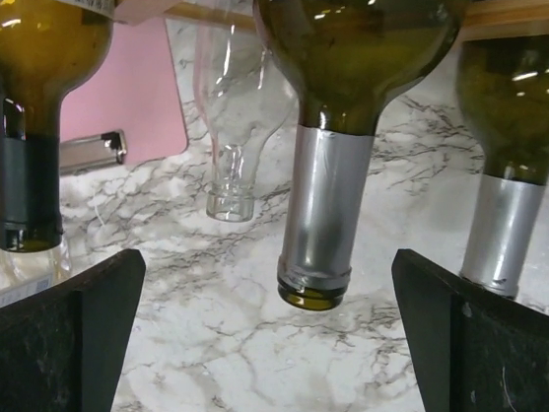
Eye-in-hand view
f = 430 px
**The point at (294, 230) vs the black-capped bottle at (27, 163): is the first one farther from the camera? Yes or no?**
No

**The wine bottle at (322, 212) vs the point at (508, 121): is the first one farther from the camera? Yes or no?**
No

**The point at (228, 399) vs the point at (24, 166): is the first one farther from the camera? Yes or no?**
Yes

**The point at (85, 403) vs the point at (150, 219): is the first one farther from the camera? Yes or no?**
No

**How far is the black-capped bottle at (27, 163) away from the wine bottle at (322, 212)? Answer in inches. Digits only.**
6

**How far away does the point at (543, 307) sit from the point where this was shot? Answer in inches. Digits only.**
11

